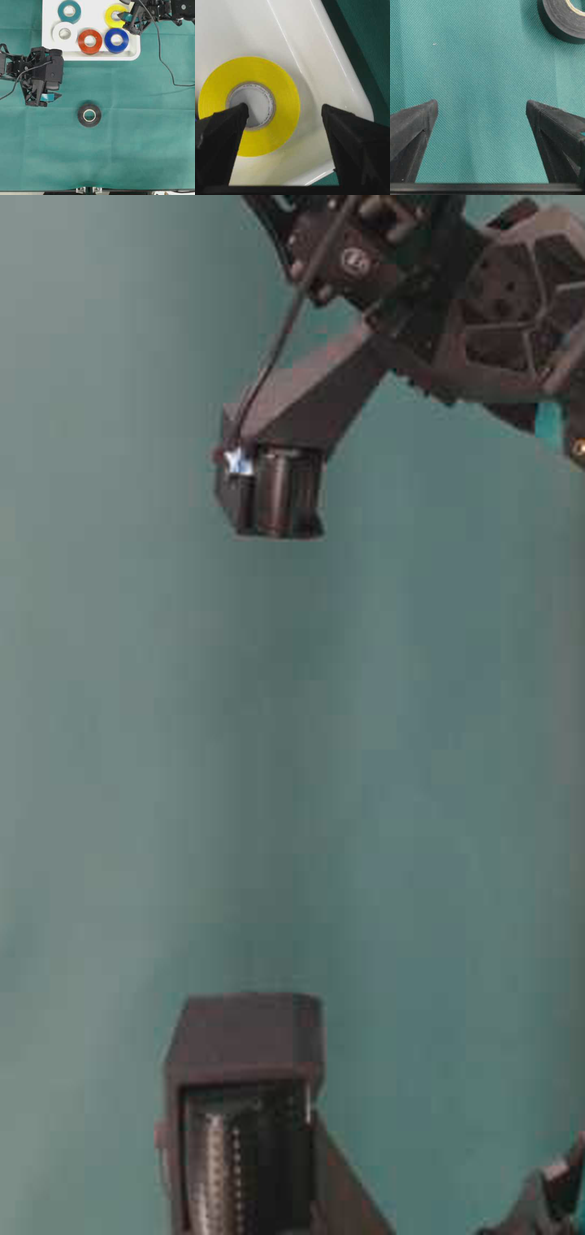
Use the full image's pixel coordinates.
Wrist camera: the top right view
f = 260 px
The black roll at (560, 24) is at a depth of 19.3 centimetres.
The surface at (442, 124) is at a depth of 20.5 centimetres.
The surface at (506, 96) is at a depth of 20.8 centimetres.
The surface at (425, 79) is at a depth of 20.6 centimetres.
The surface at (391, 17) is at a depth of 20.7 centimetres.
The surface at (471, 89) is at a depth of 20.7 centimetres.
